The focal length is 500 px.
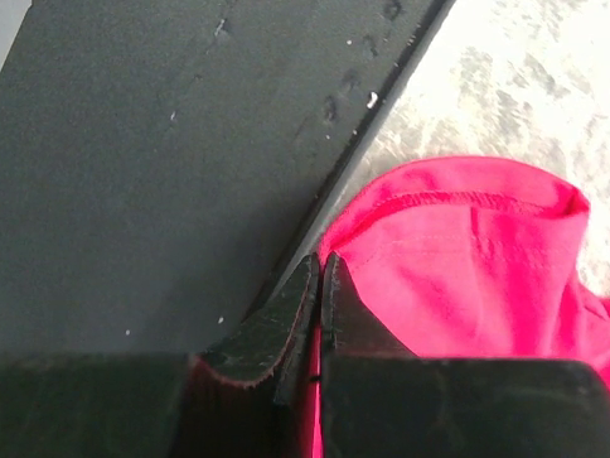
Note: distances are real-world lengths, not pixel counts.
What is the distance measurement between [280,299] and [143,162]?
97mm

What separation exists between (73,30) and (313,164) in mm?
92

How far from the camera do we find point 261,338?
0.087 metres

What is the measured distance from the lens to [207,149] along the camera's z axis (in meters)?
0.182

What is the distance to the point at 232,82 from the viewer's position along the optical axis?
17.5cm

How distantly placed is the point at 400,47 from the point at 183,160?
8.9cm

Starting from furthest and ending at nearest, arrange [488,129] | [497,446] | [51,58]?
[488,129], [51,58], [497,446]

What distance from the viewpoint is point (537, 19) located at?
0.178 meters

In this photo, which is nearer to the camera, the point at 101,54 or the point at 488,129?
the point at 101,54

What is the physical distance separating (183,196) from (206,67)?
0.047 metres

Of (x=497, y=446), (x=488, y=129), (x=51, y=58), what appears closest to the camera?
(x=497, y=446)

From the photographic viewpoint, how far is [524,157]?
194mm

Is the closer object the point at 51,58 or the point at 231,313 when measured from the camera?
the point at 51,58

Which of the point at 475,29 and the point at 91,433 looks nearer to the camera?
the point at 91,433

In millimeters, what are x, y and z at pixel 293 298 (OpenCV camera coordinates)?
(-2, 15, 110)

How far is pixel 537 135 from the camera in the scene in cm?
19.2

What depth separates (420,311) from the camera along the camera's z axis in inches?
7.74

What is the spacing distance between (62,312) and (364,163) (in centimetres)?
12.9

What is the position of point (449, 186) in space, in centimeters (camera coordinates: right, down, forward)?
(5.5, -1.6, 18.5)

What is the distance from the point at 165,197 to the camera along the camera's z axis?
0.611 ft

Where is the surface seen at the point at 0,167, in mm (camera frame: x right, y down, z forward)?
(-106, -22, 179)

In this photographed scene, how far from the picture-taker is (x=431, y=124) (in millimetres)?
188

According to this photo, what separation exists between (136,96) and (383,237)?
0.334 feet
